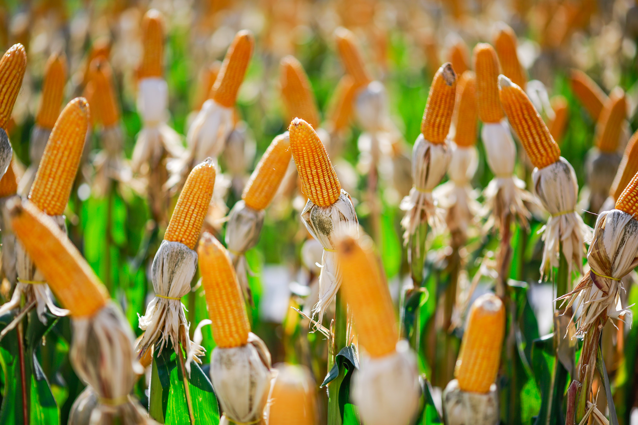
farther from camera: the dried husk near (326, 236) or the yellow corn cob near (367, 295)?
The dried husk.
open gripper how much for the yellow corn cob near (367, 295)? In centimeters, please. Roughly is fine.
4 cm.
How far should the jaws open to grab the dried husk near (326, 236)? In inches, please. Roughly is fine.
2 in.
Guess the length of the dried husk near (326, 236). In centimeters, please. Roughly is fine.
18 cm.
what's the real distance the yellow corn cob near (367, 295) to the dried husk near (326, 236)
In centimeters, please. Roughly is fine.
19 cm.
